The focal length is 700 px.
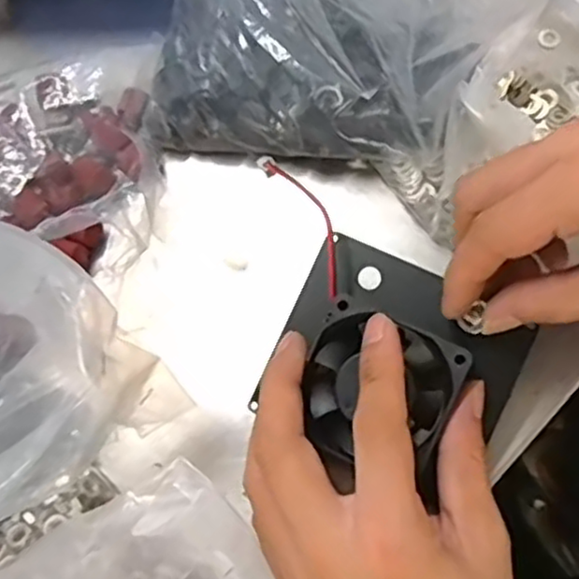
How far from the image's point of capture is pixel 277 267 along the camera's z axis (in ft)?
1.158

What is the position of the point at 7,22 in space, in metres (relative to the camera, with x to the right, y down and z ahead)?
(-0.168, -0.159, 0.421)

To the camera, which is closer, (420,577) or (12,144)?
(420,577)

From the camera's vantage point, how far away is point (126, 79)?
37.1 centimetres

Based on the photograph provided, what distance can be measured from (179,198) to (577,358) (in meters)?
0.210

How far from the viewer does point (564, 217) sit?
8.89 inches

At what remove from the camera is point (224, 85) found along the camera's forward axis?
1.101ft

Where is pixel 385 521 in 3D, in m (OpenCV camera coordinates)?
(0.033, 0.079, 0.241)

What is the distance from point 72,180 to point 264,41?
11.6 cm

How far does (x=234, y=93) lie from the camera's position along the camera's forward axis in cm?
33.5

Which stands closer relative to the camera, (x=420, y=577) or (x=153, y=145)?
(x=420, y=577)

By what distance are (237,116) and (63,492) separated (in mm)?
187

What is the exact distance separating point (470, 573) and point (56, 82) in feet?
0.944

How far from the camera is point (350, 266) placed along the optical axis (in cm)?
31.0

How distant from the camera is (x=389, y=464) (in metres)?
0.247

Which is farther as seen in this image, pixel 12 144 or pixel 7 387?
pixel 12 144

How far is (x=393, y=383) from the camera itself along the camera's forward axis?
0.848 ft

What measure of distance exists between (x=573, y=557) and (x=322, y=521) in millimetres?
802

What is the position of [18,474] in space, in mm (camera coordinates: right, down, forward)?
(-101, 69, 269)

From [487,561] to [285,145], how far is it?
8.08 inches

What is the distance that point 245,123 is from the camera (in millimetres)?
341
